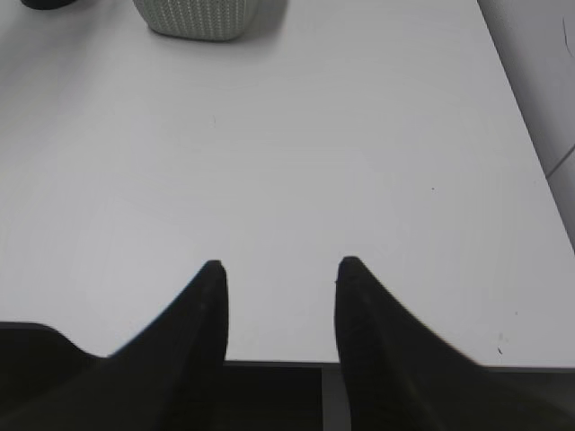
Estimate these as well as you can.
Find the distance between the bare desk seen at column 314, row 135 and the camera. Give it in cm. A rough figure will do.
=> 44 cm.
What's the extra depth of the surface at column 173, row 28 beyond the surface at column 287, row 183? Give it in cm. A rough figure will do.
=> 9 cm.
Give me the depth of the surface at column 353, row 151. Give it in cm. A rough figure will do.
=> 43 cm.
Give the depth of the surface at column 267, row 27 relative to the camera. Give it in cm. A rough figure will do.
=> 54 cm.
